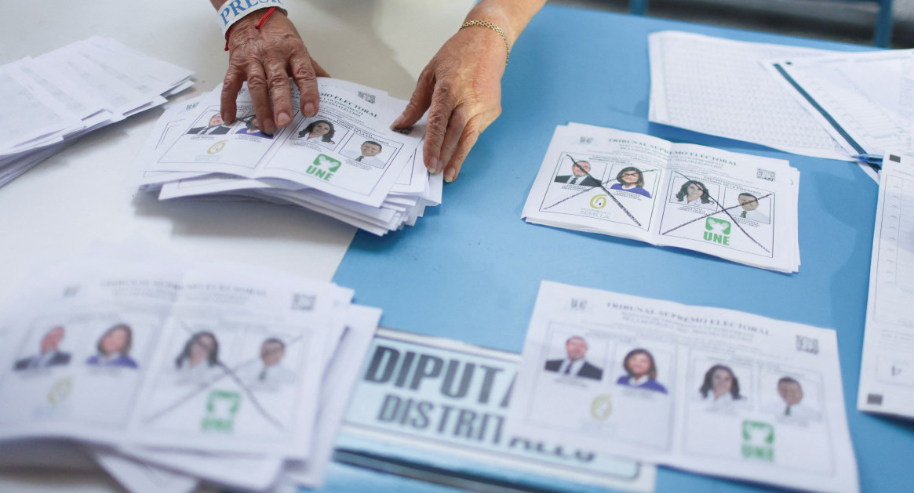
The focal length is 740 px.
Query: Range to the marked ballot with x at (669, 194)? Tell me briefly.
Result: The marked ballot with x at (669, 194) sits 62.6 cm from the camera.
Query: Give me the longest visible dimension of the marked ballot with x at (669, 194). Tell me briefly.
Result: The longest side of the marked ballot with x at (669, 194) is approximately 22.0 cm.
